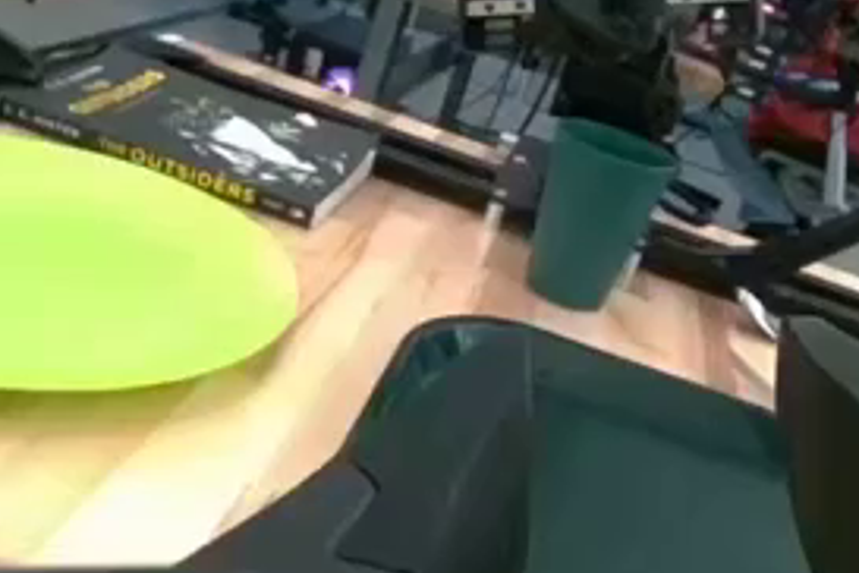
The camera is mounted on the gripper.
**For someone being photographed and looking back at this camera, is the teal cup on their right or left?**
left

**If the left half of the photo were blacked out, could you still see the teal cup?**
yes

